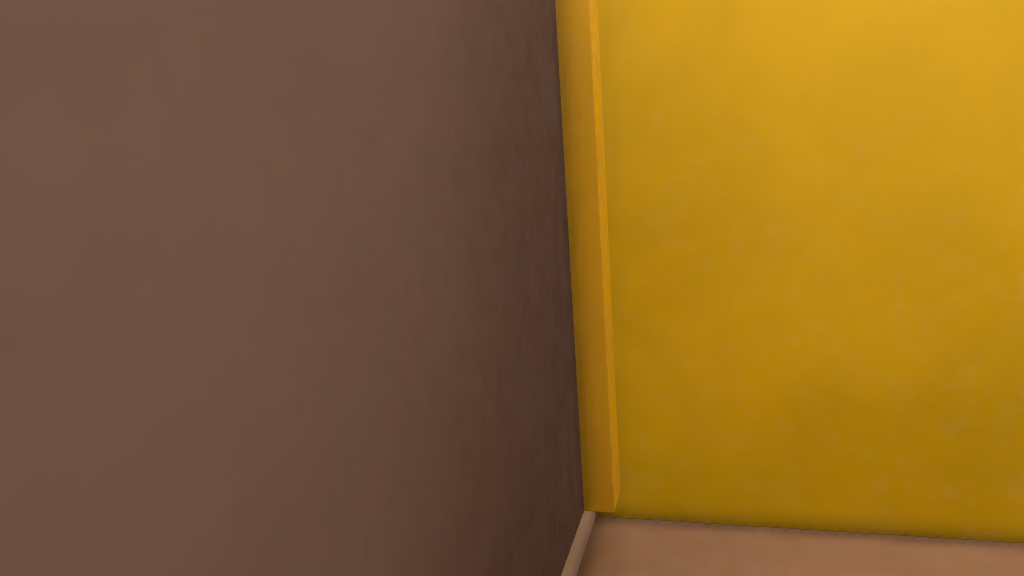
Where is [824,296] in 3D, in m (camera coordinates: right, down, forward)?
(0.574, 0.016, 1.408)

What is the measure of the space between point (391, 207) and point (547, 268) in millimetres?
504

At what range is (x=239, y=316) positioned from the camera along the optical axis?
1.238 feet

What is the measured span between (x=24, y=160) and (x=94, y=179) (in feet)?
0.100

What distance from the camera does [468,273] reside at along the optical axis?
2.350ft

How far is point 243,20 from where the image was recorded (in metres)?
0.385

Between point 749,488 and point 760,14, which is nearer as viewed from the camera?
point 760,14

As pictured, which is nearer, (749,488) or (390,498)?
(390,498)

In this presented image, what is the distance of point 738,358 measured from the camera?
147.1cm

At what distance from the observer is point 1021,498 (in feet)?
4.561

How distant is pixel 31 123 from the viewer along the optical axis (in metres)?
0.266

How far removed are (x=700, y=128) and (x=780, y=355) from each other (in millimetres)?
453

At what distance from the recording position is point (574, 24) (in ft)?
3.662

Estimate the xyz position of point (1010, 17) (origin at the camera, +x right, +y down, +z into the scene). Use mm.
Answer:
(811, -440, 1246)

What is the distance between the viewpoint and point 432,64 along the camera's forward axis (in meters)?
0.636

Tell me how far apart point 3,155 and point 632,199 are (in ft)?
4.193

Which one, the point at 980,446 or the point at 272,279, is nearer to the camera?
the point at 272,279

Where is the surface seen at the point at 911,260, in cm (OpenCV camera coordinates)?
(70.8, -4.9, 135.7)

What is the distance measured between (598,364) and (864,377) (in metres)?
0.558

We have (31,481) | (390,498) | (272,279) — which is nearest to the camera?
(31,481)

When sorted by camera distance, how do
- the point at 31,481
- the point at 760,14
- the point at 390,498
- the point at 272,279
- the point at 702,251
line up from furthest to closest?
the point at 702,251 > the point at 760,14 > the point at 390,498 > the point at 272,279 > the point at 31,481

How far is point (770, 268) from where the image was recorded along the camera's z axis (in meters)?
1.423

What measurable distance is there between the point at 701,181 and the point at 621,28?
0.317 m
